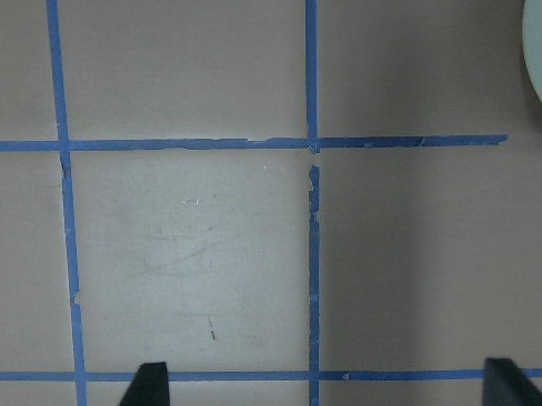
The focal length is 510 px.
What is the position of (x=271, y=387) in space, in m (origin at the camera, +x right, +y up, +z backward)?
(0.001, -0.190, -0.535)

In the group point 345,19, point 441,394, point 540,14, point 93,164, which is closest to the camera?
point 540,14

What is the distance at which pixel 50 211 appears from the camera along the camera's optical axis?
50.8cm

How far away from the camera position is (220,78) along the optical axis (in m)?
0.480

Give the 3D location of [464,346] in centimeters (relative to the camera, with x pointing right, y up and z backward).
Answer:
(19.6, -14.5, -52.1)

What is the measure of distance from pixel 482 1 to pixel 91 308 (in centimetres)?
47.8

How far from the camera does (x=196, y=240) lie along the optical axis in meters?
0.509

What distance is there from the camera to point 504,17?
462 mm

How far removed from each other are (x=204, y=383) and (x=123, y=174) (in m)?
0.228

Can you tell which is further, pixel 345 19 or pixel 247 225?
pixel 247 225

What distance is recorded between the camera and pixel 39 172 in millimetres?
502

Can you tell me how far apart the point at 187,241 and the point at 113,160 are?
4.14 inches

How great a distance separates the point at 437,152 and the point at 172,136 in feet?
0.827

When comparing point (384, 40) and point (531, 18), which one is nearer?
point (531, 18)

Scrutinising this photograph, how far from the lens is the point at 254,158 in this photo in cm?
49.3

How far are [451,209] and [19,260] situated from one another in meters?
0.428

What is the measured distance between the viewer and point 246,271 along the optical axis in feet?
1.683

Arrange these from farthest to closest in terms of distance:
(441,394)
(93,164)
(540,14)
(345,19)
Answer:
(441,394) → (93,164) → (345,19) → (540,14)

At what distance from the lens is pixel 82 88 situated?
1.594ft

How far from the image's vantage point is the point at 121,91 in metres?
0.485

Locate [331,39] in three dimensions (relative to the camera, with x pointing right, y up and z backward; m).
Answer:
(0.056, 0.151, -0.471)

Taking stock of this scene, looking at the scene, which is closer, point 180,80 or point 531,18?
point 531,18

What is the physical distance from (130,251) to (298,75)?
23.6 centimetres
